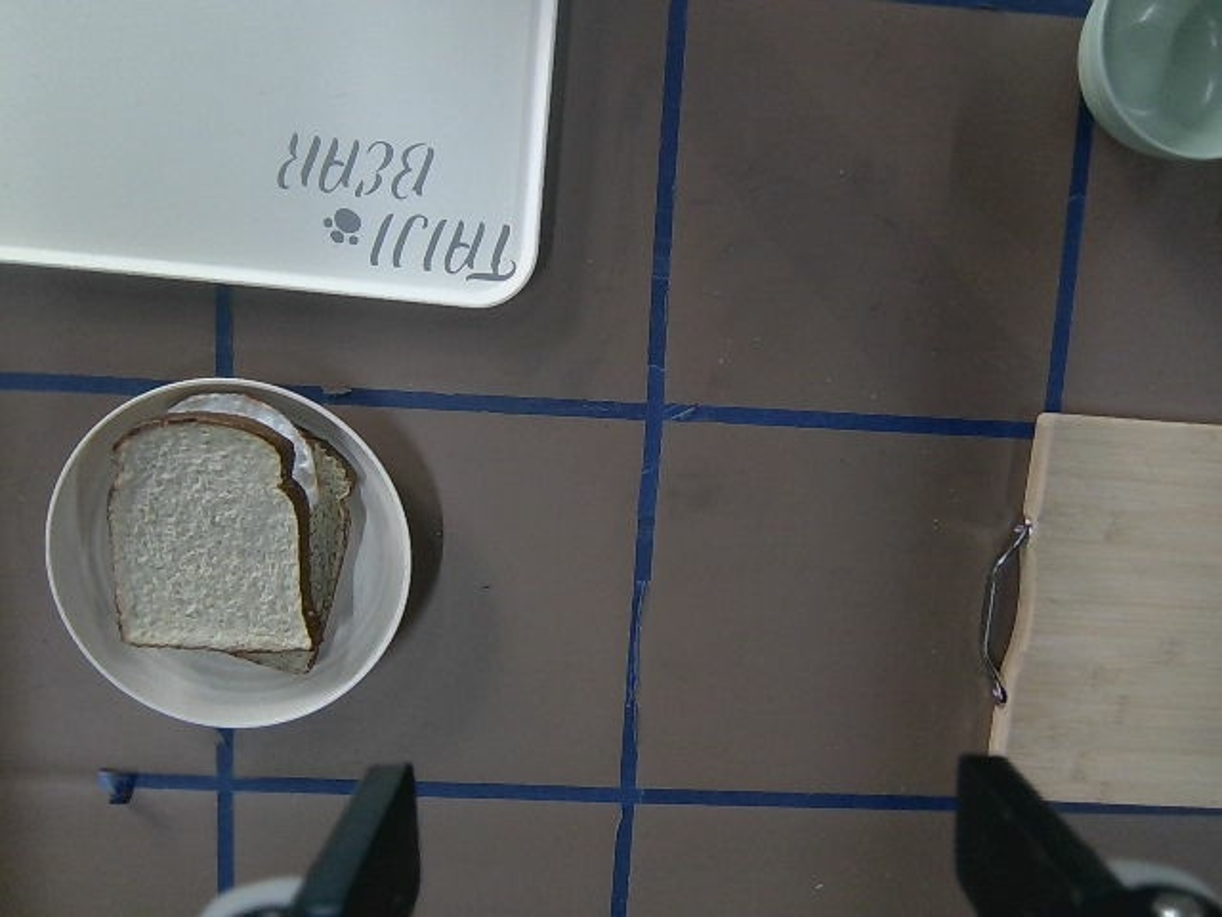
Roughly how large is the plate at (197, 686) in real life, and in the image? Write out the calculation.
True span ≈ 19.8 cm
Opposite edges: (46, 553), (409, 553)
Span in pixels = 409 − 46 = 363 px
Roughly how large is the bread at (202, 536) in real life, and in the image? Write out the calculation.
True span ≈ 10.6 cm
Opposite edges: (111, 545), (309, 526)
Span in pixels = √((309 − 111)² + (545 − 526)²) = 199 px
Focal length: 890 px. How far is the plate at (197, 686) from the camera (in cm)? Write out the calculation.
Distance from the camera = focal length × true span ÷ span in pixels = 890 × 19.8 ÷ 363 = 48.5 cm
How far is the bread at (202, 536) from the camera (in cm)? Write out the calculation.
Distance from the camera = focal length × true span ÷ span in pixels = 890 × 10.6 ÷ 199 = 47.4 cm
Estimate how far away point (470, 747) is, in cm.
53.8
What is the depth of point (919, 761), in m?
0.55
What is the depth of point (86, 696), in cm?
52.5
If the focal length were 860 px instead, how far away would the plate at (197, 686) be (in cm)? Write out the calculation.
Distance from the camera = focal length × true span ÷ span in pixels = 860 × 19.8 ÷ 363 = 46.9 cm
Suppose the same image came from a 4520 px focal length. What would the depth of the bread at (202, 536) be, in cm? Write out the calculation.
Distance from the camera = focal length × true span ÷ span in pixels = 4520 × 10.6 ÷ 199 = 240.8 cm
